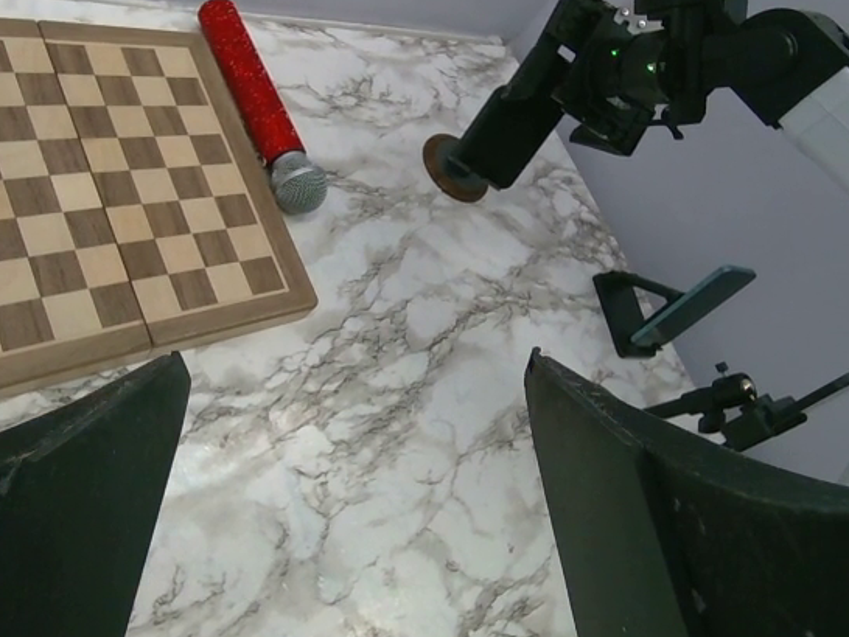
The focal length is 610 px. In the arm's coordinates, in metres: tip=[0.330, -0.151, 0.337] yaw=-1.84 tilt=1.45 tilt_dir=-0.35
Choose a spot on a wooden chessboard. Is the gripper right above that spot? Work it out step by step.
Wooden chessboard: at (81, 221)
Where the gripper would land: (110, 551)
Gap right in the image ~ -0.072 m
Gap up in the image ~ 0.212 m
Image right, in the arm's axes = (cos(yaw), sin(yaw)) = (cos(-1.84), sin(-1.84)) = (-0.266, -0.964)
Image up, in the arm's axes = (-sin(yaw), cos(yaw)) = (0.964, -0.266)
Move = gap right * image right + gap up * image up = -0.072 * (-0.266, -0.964) + 0.212 * (0.964, -0.266) = (0.224, 0.013) m
Goal = tip + move = (0.330, -0.151) + (0.224, 0.013) = (0.554, -0.138) m
Length of the move = sqrt(0.224**2 + 0.013**2) = 0.224 m
Lined up (within 0.02 m)? 0.224 >= 0.02, so no
